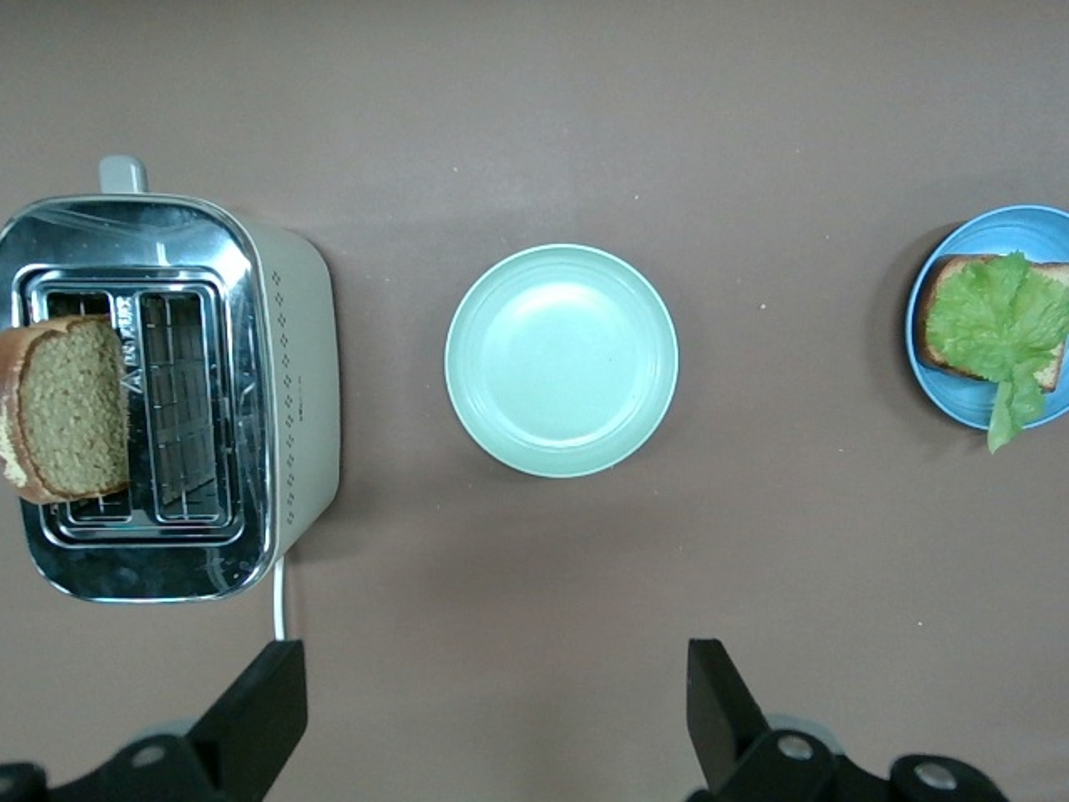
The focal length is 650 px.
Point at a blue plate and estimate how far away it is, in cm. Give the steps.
Position in the image: (562, 351)
Opposite edges: (478, 444), (644, 278)
Span in the image = sqrt((644 - 478)**2 + (444 - 278)**2) = 235 px
Physical span ~ 20.0 cm
Depth = focal length * physical span / span in the image = 650 * 20.0 / 235 = 55.3 cm
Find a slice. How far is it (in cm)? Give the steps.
Position in the image: (60, 363)
Opposite edges: (58, 318), (65, 500)
Span in the image = sqrt((65 - 58)**2 + (500 - 318)**2) = 182 px
Physical span ~ 10.2 cm
Depth = focal length * physical span / span in the image = 650 * 10.2 / 182 = 36.4 cm
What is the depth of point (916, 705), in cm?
64.5
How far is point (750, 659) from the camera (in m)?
0.63
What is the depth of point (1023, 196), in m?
0.58
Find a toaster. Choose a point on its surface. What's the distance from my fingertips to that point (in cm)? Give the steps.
Where the fingertips would meet: pixel (499, 653), depth ~ 16.4 cm
Toaster: pixel (217, 299), depth ~ 38.0 cm
Forward = object depth - fingertip depth = 38.0 - 16.4 = 21.6 cm
Right of the fingertips ~ -17.9 cm
Down from the fingertips ~ -12.6 cm
Distance = sqrt(forward**2 + right**2 + down**2) = sqrt(21.6**2 + (-17.9)**2 + (-12.6)**2) = 30.8 cm
